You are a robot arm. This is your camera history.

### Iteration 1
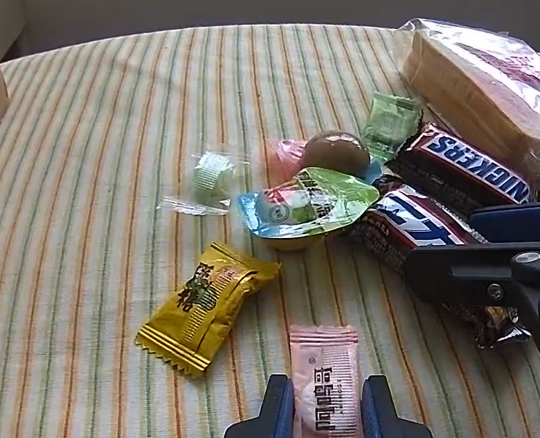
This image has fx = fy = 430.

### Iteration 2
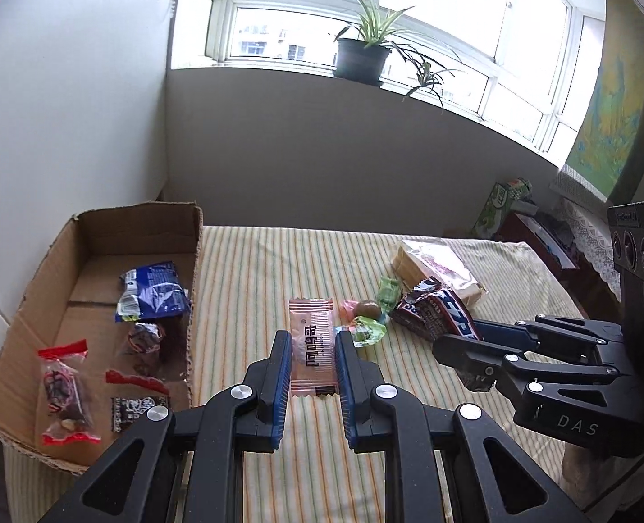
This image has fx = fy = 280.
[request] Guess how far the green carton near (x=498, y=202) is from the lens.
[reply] Approx. 87.2cm.
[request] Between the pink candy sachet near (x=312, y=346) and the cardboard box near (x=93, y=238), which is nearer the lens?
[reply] The pink candy sachet.
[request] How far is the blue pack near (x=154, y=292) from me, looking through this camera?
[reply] Approx. 20.8cm.
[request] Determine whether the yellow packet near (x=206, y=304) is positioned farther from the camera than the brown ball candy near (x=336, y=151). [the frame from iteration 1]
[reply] No.
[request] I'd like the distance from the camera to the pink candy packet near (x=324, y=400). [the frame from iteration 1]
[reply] Approx. 11.6cm.
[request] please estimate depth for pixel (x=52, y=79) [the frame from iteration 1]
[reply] Approx. 22.7cm.
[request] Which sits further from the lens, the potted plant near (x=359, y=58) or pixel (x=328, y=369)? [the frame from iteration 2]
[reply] The potted plant near (x=359, y=58).
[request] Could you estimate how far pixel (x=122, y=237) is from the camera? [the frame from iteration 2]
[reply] Approx. 26.0cm.
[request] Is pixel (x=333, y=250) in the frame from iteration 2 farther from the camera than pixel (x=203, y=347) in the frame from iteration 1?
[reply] Yes.
